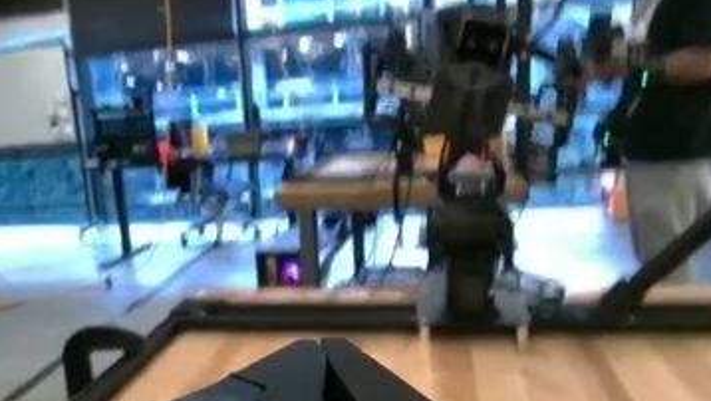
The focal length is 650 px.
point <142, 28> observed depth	4706 millimetres
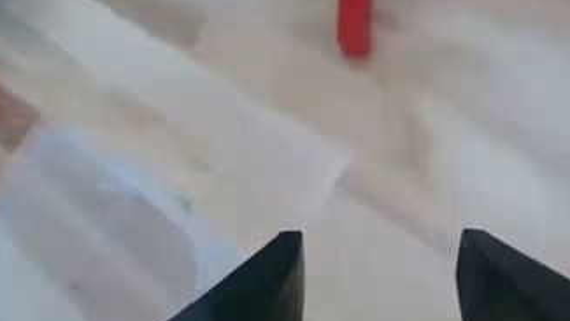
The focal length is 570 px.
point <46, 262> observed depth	397 millimetres
